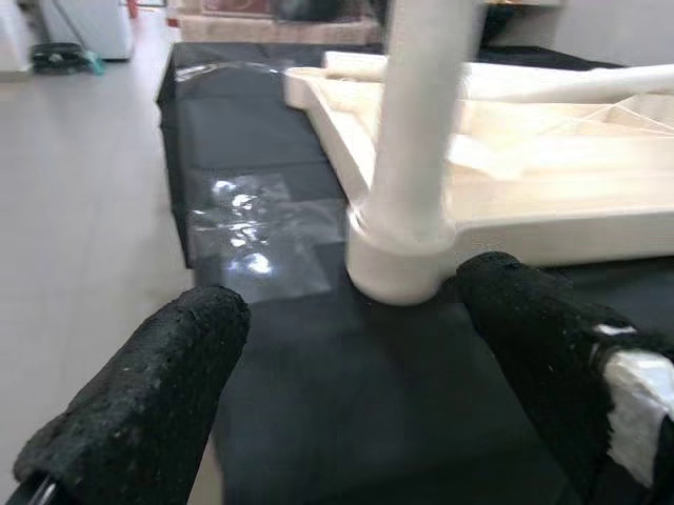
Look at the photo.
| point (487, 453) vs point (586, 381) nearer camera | point (586, 381) |
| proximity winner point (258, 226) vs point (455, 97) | point (455, 97) |
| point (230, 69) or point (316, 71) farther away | point (230, 69) |
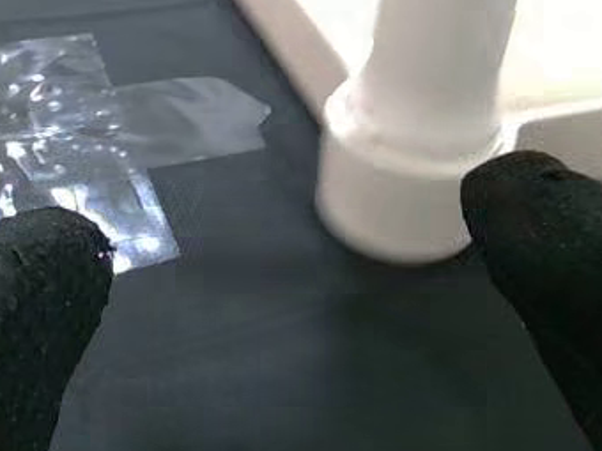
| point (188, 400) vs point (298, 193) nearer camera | point (188, 400) |
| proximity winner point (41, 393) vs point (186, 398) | point (41, 393) |
